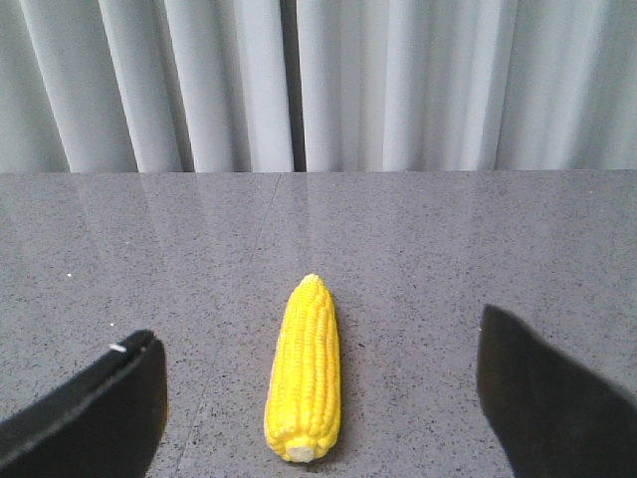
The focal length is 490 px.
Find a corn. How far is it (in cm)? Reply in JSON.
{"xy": [302, 422], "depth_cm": 31.1}
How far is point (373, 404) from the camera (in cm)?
36.8
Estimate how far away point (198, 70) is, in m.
0.683
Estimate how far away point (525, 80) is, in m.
0.668
